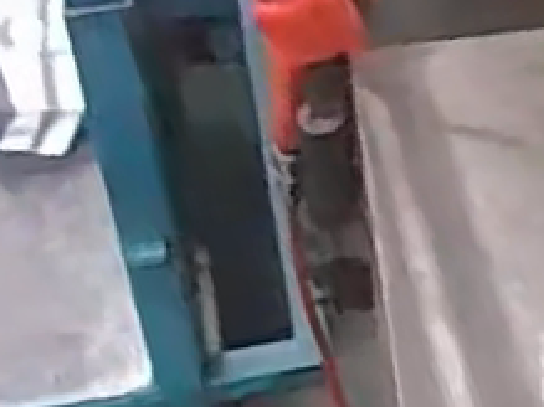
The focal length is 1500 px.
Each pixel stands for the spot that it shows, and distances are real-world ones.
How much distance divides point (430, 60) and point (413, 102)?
0.081ft

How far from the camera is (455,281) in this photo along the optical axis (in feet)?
2.517

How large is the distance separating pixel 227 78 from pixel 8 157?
746 mm

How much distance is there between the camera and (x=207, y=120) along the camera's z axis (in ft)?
6.404

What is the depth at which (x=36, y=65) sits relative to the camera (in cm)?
121.1

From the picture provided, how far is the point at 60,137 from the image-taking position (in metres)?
1.230

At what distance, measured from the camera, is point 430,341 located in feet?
2.302

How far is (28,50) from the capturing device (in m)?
1.208

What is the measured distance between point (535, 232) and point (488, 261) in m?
0.030

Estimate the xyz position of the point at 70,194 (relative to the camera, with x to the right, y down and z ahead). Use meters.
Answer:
(-0.161, -0.007, 1.219)

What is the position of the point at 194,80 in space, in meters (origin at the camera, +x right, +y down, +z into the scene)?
(-0.099, -0.159, 1.962)

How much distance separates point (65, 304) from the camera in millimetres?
1172

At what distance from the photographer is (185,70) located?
76.97 inches

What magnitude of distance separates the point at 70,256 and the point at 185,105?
0.766 metres

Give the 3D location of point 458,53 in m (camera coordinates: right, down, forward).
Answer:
(0.101, -0.081, 0.807)

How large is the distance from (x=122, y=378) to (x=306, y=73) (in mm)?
361

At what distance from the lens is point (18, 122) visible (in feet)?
4.019

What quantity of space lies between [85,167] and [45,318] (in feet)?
0.449
